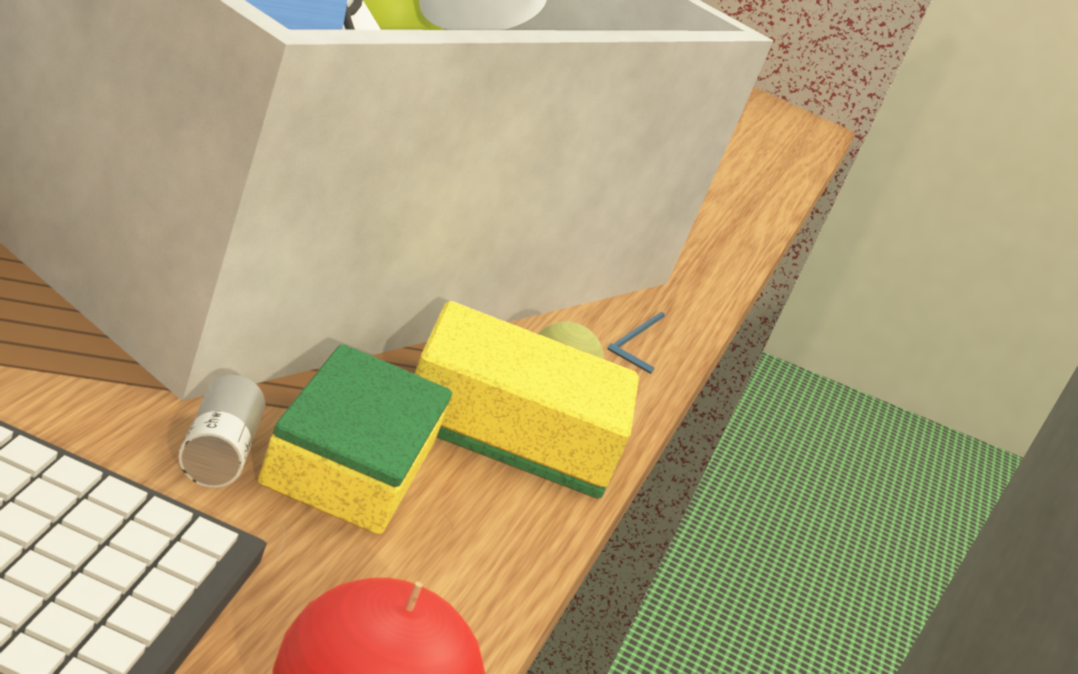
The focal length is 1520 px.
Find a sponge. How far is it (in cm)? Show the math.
Location: (530, 399)
Endpoints: (419, 359), (627, 440)
Span in pixels = √((627 - 419)² + (440 - 359)²) = 223 px
True span ≈ 10.3 cm
Depth = focal length · true span / span in pixels = 1520 · 10.3 / 223 = 70.2 cm
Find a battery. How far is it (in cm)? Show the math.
Location: (222, 431)
Endpoints: (193, 419), (251, 442)
Span in pixels = √((251 - 193)² + (442 - 419)²) = 62 px
True span ≈ 2.5 cm
Depth = focal length · true span / span in pixels = 1520 · 2.5 / 62 = 61.3 cm
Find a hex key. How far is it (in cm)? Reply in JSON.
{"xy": [629, 337], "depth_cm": 88.1}
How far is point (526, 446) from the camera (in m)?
0.710
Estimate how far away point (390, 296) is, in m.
0.746
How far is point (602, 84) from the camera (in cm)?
78.9
